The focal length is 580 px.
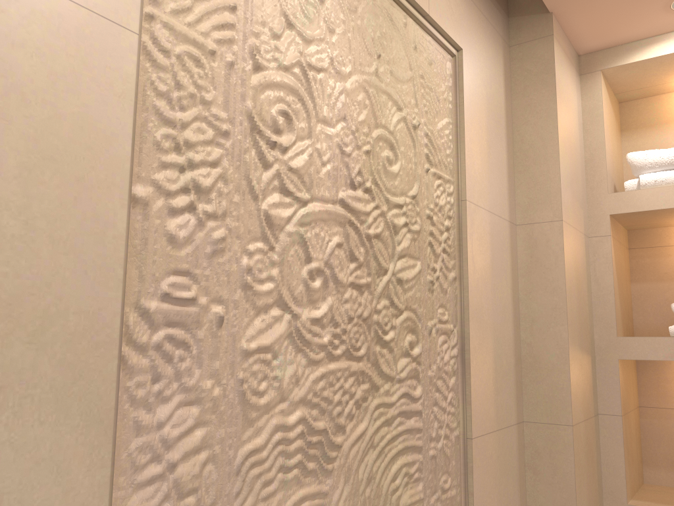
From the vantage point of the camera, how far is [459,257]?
1595mm

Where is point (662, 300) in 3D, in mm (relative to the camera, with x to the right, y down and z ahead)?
(1306, 191, 2342)

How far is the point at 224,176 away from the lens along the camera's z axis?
90cm

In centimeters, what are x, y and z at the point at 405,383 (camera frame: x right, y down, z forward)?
(15, 29, 131)

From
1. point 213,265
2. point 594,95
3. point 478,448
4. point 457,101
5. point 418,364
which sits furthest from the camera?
point 594,95

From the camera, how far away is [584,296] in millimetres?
2040

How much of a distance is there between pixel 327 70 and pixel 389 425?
0.75 m

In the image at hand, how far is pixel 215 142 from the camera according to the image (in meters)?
0.89

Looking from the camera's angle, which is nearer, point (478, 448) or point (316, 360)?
point (316, 360)

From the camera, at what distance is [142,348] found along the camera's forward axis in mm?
753

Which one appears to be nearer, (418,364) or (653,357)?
(418,364)

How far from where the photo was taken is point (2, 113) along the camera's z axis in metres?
0.61

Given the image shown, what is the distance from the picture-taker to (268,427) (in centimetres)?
94

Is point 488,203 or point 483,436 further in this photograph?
point 488,203

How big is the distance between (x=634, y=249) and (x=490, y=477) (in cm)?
132

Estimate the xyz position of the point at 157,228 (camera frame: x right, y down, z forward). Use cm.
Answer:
(-24, -3, 79)

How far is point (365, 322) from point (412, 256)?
262 mm

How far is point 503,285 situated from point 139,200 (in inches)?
51.9

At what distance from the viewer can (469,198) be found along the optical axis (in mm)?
1640

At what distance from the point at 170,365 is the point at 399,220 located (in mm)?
707

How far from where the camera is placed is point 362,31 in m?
1.28

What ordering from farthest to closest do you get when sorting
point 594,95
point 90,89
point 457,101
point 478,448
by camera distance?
point 594,95 → point 457,101 → point 478,448 → point 90,89

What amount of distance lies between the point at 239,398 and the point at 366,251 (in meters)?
0.46
